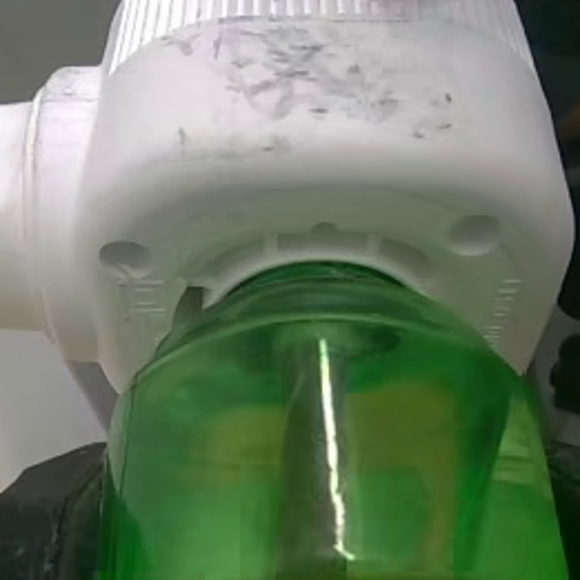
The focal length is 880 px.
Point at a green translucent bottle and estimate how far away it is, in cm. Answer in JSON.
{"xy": [332, 538], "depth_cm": 6.4}
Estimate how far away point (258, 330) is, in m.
0.07
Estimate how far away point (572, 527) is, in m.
0.08
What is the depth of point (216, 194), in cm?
8.5
